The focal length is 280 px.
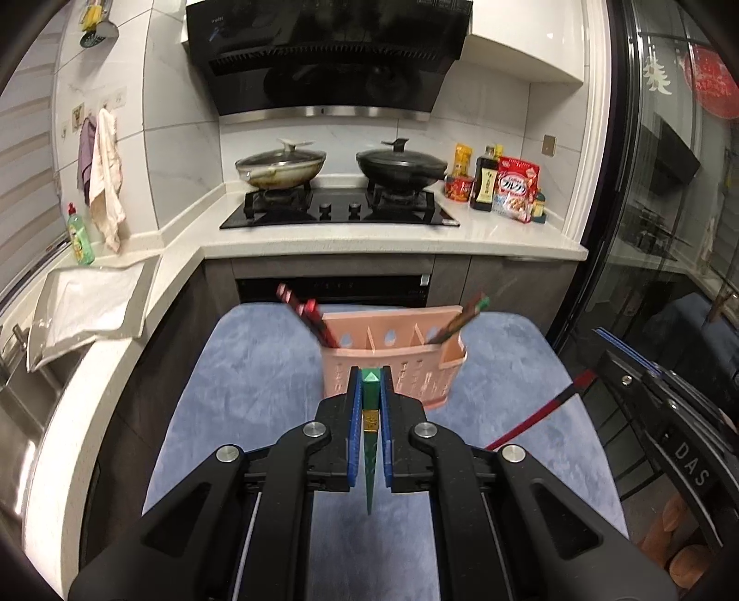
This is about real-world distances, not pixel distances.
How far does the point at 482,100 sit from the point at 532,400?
1.277m

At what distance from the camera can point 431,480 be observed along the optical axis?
0.215ft

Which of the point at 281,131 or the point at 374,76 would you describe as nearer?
the point at 374,76

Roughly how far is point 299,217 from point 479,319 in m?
0.607

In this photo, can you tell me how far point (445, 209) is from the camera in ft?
3.325

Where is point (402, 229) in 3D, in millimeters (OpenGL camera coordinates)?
(92, 206, -810)

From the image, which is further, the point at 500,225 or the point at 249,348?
the point at 500,225

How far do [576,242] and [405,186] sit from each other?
2.376 feet

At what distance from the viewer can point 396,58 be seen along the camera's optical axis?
28.40 inches

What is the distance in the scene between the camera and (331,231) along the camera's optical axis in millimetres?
767

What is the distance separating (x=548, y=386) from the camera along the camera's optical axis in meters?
0.431

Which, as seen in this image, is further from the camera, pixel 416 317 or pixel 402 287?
pixel 402 287

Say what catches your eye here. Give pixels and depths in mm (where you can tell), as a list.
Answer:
- white counter (507,235): 859 mm
- white cloth (87,301)
- gas hob (340,210): 919 mm
- pink slotted utensil holder (396,365)
- blue mat (258,398): 392 mm
- dark glass door (670,208)

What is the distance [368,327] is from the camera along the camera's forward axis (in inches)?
14.21

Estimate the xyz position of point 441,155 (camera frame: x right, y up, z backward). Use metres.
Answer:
(0.327, 0.670, -1.166)

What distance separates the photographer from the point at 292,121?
100.5cm

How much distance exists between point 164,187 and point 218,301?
40.5cm

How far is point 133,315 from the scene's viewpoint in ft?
1.364
